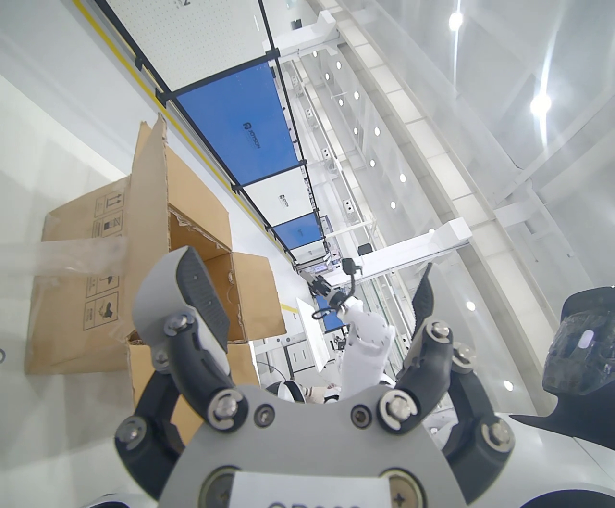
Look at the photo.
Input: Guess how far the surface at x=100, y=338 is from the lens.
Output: about 23.1 cm
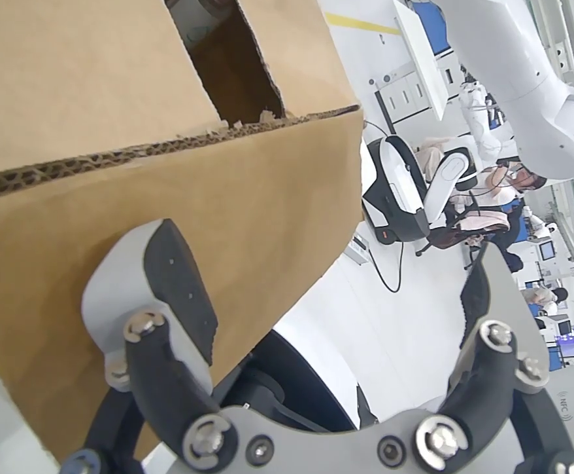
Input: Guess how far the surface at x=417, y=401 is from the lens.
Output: about 201.0 cm
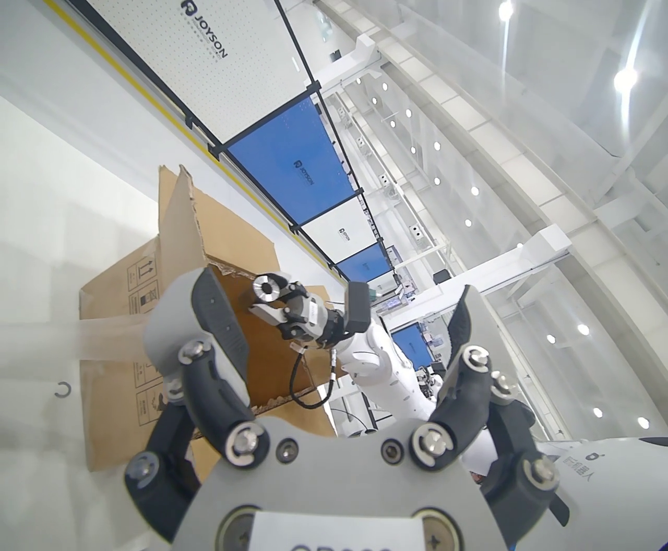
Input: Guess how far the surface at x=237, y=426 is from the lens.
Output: about 6.5 cm
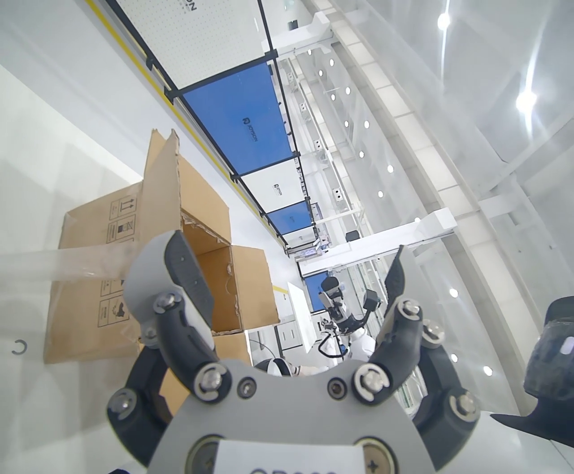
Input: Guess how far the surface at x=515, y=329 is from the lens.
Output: about 353.8 cm
